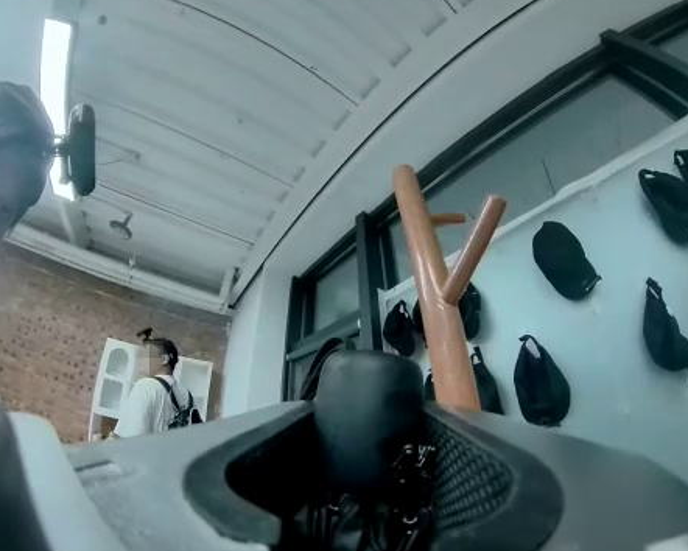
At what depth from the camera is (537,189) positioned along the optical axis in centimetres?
74.3

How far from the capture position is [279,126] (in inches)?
50.65

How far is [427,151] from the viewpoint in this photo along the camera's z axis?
111.1cm

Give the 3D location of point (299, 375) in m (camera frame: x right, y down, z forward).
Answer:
(-0.323, 0.706, 1.586)

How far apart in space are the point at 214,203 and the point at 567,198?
2.156m

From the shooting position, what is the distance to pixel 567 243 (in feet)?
1.623

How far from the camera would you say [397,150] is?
111.8cm

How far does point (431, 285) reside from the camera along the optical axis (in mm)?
190

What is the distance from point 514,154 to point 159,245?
9.609 feet

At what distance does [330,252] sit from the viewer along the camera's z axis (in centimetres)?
178.0

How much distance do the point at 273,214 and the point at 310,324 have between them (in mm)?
952

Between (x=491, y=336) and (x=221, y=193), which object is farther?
(x=221, y=193)

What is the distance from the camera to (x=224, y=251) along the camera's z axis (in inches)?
88.50

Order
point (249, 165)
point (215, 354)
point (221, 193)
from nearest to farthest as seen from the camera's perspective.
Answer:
point (249, 165) < point (221, 193) < point (215, 354)

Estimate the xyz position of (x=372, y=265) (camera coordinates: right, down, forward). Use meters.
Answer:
(0.152, -0.054, 1.247)

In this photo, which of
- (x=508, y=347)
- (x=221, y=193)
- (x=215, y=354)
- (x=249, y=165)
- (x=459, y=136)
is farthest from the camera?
(x=215, y=354)

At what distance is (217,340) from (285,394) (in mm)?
1355

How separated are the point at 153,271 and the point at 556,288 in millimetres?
3320

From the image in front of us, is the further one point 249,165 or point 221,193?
point 221,193

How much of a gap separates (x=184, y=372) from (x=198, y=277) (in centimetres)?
111.4

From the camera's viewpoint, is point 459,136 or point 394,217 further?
point 394,217

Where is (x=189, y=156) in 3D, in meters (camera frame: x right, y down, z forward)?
(-1.060, -0.809, 1.392)

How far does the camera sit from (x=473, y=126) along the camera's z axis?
0.968 metres
